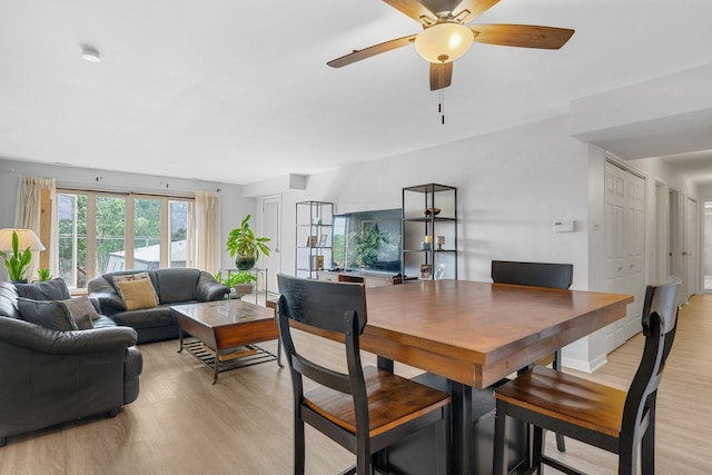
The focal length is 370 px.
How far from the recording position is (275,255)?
25.8ft

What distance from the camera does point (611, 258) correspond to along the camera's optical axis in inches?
149

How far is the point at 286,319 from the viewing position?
1.29m

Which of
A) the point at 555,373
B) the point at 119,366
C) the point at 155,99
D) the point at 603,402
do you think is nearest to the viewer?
the point at 603,402

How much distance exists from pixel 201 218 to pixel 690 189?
9428 mm

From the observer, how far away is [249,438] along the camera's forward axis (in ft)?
7.29

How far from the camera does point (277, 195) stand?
7738mm

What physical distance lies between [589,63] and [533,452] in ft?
7.97

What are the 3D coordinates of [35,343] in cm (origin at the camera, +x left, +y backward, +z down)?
(190, -220, 63)

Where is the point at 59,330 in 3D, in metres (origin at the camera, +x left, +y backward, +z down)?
(1.90, -2.38, 0.60)

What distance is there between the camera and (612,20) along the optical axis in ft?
6.62

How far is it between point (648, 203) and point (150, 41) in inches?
222

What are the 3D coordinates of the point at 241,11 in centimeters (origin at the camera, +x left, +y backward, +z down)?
(60, -195, -119)

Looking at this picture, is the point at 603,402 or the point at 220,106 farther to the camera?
the point at 220,106

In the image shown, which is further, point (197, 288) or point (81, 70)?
point (197, 288)

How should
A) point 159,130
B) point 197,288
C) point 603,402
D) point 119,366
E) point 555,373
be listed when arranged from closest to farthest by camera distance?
point 603,402, point 555,373, point 119,366, point 159,130, point 197,288

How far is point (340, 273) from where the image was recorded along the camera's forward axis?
5582mm

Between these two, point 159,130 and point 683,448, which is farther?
point 159,130

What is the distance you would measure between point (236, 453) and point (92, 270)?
5841 millimetres

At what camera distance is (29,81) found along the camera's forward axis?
2803 mm

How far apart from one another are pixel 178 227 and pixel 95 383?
5.39 m

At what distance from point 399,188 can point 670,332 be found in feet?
13.3

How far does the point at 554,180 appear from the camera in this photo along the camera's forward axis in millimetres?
3572
